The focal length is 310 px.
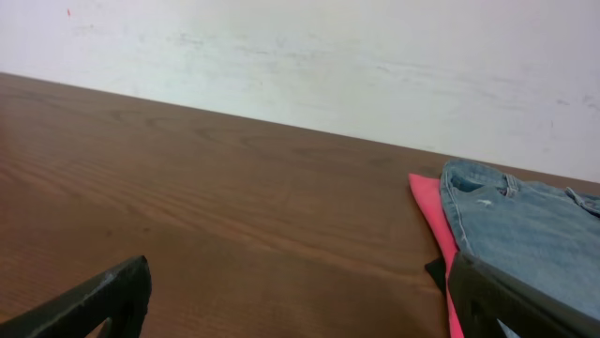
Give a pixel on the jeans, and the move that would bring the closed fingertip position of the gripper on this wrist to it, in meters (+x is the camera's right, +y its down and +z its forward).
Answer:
(525, 225), offset (0.272, 0.034, 0.264)

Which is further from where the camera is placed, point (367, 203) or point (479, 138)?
point (479, 138)

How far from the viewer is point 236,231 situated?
351mm

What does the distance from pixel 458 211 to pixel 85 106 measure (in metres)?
0.716

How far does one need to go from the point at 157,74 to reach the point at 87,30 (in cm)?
17.9

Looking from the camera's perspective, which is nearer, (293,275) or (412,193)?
(293,275)

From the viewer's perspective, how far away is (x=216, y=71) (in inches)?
24.47

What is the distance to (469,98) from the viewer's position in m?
0.520

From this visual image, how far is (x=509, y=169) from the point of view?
0.547 meters

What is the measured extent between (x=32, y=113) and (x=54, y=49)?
0.711 ft

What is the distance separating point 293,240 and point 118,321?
0.270 metres

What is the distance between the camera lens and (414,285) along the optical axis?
0.304m

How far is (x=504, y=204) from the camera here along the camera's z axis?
0.394 meters

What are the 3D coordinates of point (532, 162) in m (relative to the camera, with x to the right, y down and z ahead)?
(0.424, -0.008, 0.541)

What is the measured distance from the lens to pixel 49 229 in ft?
1.073

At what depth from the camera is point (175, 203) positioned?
15.19 inches

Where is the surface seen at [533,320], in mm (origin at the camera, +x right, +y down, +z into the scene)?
(49, 32, 63)

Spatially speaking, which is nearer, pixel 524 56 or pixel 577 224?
pixel 577 224
